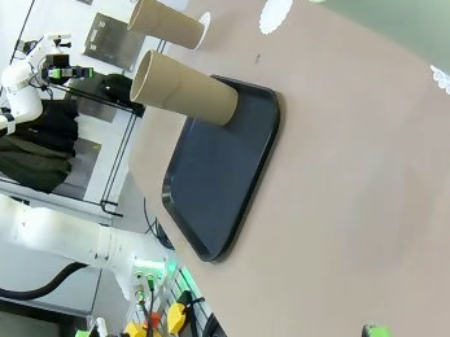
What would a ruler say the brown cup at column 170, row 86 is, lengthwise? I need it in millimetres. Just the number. 170
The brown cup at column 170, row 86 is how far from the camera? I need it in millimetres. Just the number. 683
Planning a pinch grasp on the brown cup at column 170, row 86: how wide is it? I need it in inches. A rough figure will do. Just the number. 3
